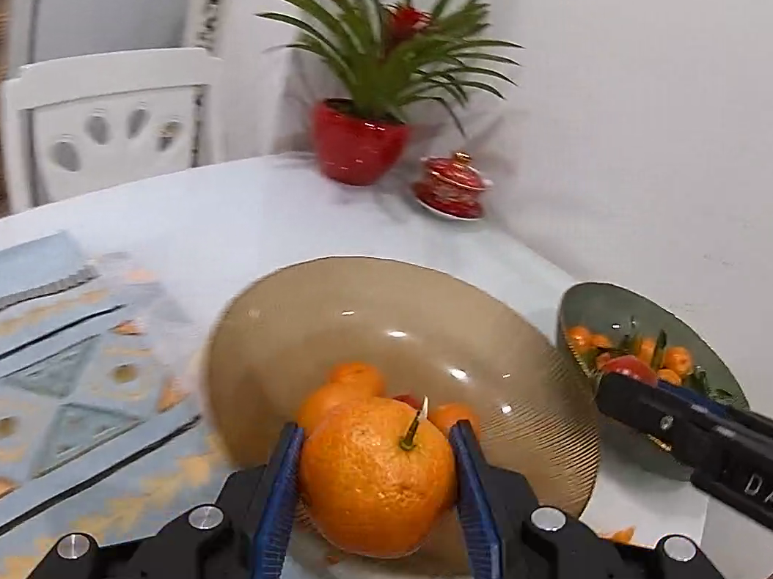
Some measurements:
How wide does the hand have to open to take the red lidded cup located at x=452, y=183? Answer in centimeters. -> 10.2 centimeters.
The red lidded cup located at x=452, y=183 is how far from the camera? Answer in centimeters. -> 61.8 centimeters.
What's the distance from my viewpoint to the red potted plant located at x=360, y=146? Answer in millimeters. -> 626 millimeters.
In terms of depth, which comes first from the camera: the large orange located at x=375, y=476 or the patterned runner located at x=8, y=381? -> The large orange.
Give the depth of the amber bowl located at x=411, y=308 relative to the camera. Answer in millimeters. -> 392 millimeters.
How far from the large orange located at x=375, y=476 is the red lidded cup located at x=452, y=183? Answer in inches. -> 23.0 inches.
